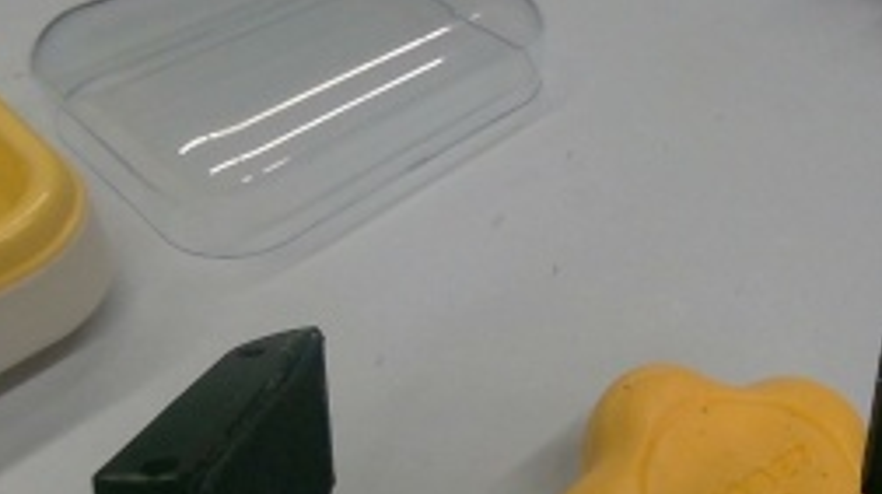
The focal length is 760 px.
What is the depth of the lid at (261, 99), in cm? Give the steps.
Physical size ≈ 15.4 cm
Edges: (86, 160), (533, 6)
Apparent size = √((533 − 86)² + (160 − 6)²) = 473 px
Depth = focal length × physical size / apparent size = 760 × 15.4 / 473 = 24.7 cm
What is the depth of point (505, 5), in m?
0.271
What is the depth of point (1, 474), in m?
0.149
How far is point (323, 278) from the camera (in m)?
0.187
